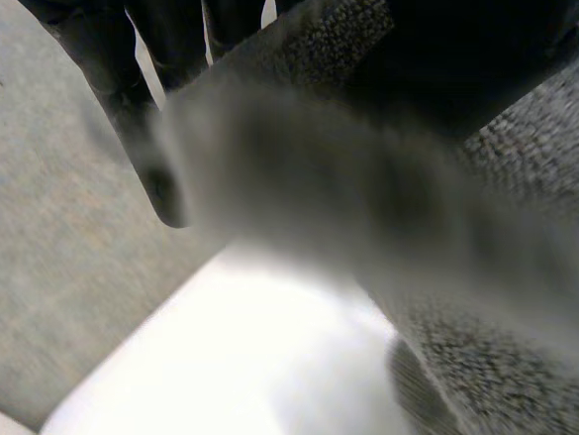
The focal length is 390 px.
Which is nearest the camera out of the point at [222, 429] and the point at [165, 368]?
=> Of the point at [222, 429] and the point at [165, 368], the one in front from the camera's view is the point at [222, 429].
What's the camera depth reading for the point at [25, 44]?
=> The point at [25, 44] sits 504 millimetres from the camera.
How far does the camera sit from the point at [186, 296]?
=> From the lens, the point at [186, 296] is about 599 millimetres away.
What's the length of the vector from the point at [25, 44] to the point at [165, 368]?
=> The distance of the point at [25, 44] from the point at [165, 368] is about 460 millimetres.
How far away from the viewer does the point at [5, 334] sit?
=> The point at [5, 334] has a depth from the camera of 541 millimetres.
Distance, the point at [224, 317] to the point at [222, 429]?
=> The segment joining the point at [224, 317] and the point at [222, 429] has a length of 155 millimetres.
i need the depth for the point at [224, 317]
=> The z-distance from the camera to the point at [224, 317] is 515 millimetres.
